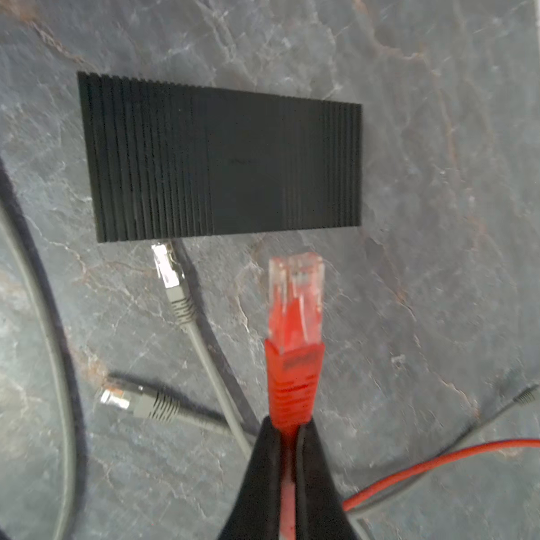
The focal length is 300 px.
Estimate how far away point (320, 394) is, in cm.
22.2
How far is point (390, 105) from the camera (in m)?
0.21
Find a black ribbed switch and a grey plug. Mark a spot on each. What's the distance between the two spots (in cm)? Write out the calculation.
Black ribbed switch: pixel (221, 159), depth ≈ 14.9 cm
Grey plug: pixel (165, 267), depth ≈ 16.1 cm
Gap across the image ≈ 5.9 cm
Depth gap = 16.1 - 14.9 = 1.2 cm
Distance = sqrt(gap across the image^2 + depth gap^2) = sqrt(5.9^2 + 1.2^2) = 6.0 cm
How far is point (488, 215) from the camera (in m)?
0.27
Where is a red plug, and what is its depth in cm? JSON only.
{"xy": [294, 317], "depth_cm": 7.4}
